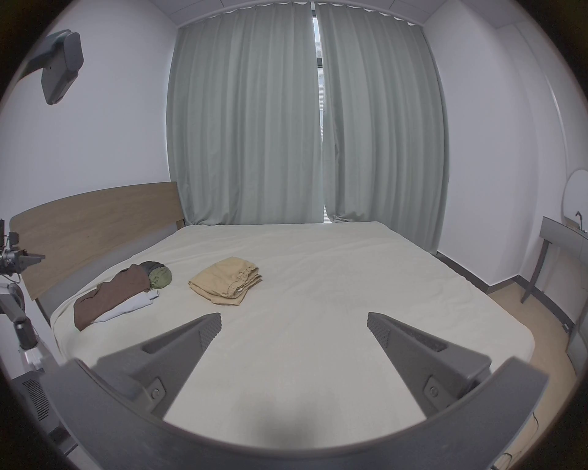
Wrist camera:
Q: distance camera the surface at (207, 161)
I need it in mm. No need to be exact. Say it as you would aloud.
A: One thousand two hundred eighty-seven millimetres.
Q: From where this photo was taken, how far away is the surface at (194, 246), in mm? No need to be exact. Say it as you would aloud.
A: Nine hundred sixty-eight millimetres.
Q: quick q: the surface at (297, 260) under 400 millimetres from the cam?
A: No.
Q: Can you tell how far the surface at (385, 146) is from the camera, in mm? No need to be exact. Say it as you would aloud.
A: One thousand one hundred seventy-nine millimetres.
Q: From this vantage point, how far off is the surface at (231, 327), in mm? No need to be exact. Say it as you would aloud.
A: Three hundred ninety-three millimetres.
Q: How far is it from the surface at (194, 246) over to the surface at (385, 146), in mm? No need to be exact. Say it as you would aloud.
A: One thousand seven hundred forty millimetres.
